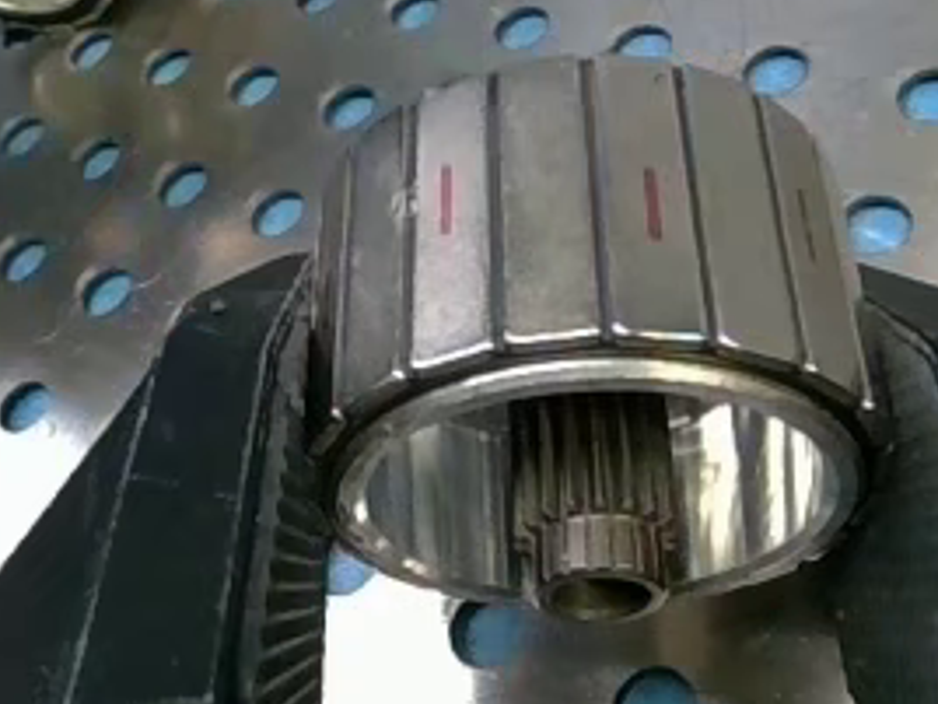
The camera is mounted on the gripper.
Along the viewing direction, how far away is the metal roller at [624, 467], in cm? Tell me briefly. From where the picture was taken, the metal roller at [624, 467] is about 9.4 centimetres away.
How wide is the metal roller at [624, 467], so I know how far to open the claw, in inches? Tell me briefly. The physical width of the metal roller at [624, 467] comes out to 1.2 inches.
